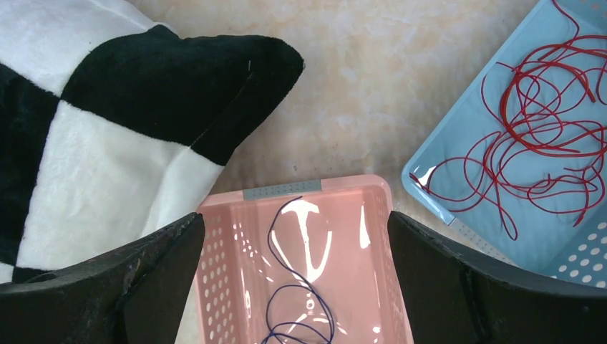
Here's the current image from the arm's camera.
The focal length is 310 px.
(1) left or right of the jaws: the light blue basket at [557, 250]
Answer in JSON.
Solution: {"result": "right"}
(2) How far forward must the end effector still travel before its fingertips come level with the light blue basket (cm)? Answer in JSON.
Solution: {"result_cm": 7.5}
